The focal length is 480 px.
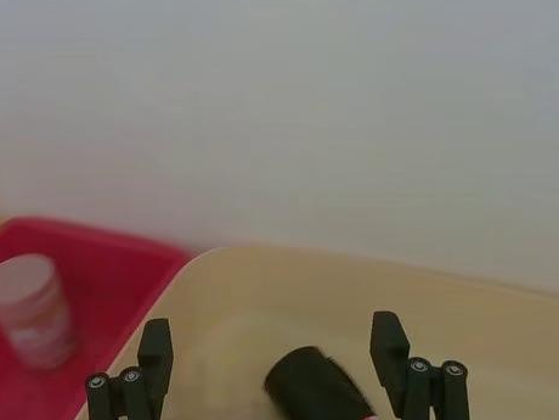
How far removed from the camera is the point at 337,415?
0.297m

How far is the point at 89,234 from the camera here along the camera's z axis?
0.393 meters

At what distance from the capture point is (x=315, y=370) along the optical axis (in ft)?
1.061

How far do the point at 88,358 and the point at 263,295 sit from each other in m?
0.148

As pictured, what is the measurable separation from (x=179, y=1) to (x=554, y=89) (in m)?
0.207

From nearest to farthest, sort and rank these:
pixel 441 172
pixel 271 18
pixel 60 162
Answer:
pixel 271 18 → pixel 441 172 → pixel 60 162

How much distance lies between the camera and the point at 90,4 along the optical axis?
29.4cm

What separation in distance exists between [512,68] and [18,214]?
407mm

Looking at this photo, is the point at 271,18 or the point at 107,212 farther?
the point at 107,212

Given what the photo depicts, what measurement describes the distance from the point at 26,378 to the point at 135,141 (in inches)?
7.89

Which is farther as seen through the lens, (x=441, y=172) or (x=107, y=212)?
(x=107, y=212)

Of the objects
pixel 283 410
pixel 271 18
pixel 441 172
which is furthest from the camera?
pixel 283 410

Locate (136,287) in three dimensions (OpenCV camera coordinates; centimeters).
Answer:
(-12.1, 6.6, 39.7)

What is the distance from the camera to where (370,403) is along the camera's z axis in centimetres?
33.1

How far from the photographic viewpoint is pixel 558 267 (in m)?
0.310

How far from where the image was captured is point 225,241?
382mm

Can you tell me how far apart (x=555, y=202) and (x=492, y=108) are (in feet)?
0.235

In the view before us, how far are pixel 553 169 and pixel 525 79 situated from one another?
57 millimetres

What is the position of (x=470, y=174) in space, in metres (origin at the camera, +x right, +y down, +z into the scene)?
(0.112, -0.020, 0.286)

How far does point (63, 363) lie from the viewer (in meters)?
0.360

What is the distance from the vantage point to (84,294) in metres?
0.419

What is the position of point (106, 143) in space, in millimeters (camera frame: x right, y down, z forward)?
(-133, -51, 361)

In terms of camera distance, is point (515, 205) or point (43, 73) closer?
point (515, 205)
